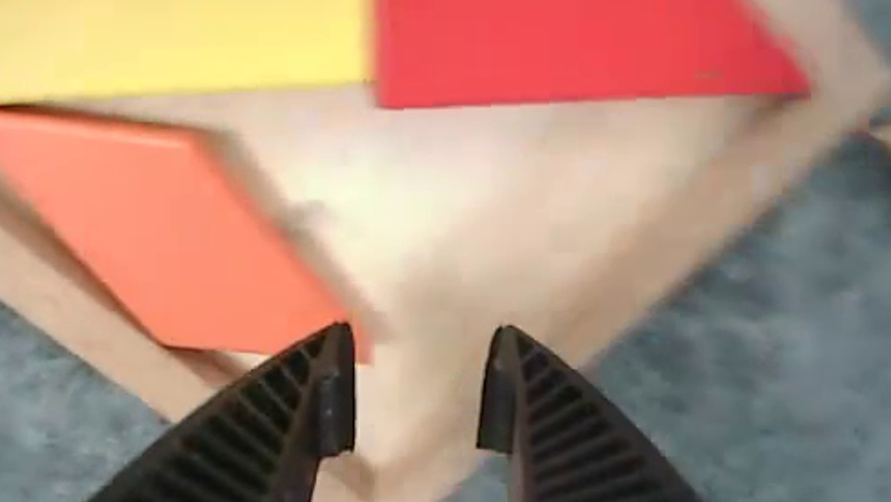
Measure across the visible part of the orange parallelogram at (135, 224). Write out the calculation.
Physical size ≈ 2.9 cm
Edge pixels: (87, 269), (213, 153)
Size in pixels = sqrt((213 - 87)^2 + (269 - 153)^2) = 171 px
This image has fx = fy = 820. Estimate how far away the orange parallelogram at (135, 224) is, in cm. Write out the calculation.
Distance = focal length * physical size / size in pixels = 820 * 2.9 / 171 = 13.9 cm
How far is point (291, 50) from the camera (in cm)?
12.7
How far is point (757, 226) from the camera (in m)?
0.148
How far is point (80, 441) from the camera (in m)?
0.152
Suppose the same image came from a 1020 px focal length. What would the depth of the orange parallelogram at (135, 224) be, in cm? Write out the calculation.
Distance = focal length * physical size / size in pixels = 1020 * 2.9 / 171 = 17.3 cm
